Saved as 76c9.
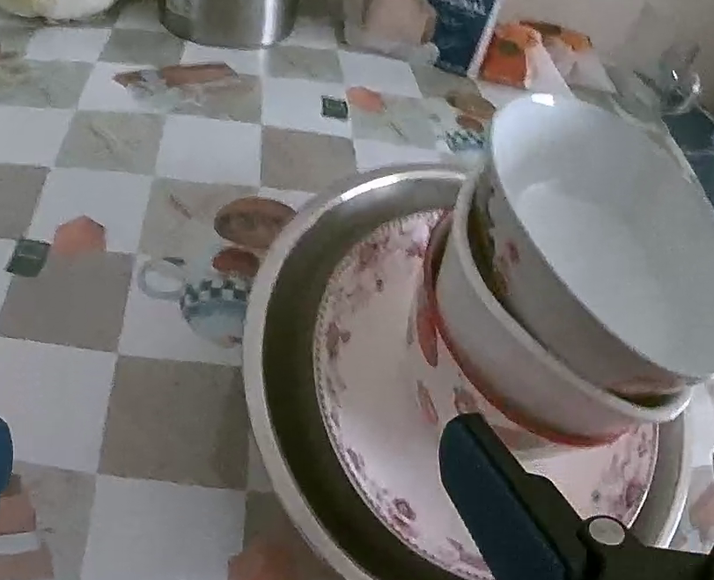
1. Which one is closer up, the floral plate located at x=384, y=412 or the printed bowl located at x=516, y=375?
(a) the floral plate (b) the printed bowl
(b)
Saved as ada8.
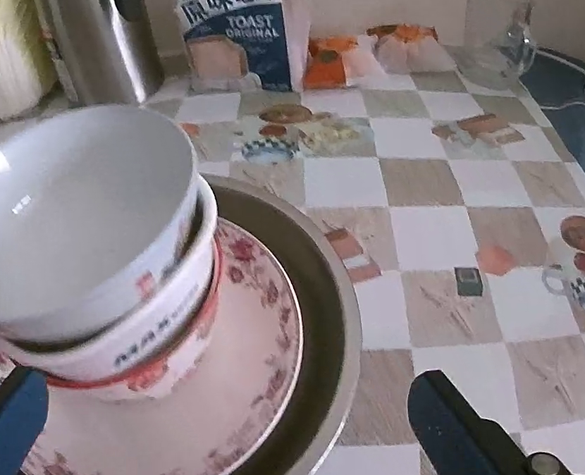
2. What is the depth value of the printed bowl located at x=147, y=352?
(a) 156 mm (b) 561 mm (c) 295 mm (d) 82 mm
(a)
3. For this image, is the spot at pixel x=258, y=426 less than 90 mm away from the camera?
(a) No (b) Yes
(a)
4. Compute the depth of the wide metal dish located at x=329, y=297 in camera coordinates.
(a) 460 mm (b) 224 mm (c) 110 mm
(b)
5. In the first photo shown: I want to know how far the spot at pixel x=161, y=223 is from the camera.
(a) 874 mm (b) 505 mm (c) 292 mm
(c)
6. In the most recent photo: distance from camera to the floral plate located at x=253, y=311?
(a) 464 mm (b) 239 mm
(b)
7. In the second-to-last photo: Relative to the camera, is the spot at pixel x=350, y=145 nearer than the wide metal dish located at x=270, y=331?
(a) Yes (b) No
(b)
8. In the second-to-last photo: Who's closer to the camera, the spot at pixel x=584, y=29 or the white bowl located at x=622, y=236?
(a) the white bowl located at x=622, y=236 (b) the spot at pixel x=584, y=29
(a)
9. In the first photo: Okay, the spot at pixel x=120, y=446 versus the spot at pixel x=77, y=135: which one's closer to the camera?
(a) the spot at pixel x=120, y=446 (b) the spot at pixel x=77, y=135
(a)
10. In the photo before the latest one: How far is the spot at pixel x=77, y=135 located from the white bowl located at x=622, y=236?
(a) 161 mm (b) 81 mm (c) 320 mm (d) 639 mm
(c)
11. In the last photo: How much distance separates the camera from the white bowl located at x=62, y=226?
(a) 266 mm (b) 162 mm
(b)
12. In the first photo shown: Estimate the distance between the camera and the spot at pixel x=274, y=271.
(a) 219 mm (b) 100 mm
(a)
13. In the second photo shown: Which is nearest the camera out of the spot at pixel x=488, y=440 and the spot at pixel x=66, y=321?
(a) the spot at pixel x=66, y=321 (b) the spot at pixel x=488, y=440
(b)
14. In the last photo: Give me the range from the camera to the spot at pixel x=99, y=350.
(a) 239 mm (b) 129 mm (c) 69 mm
(b)
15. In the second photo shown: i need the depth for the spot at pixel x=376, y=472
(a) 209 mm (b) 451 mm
(a)
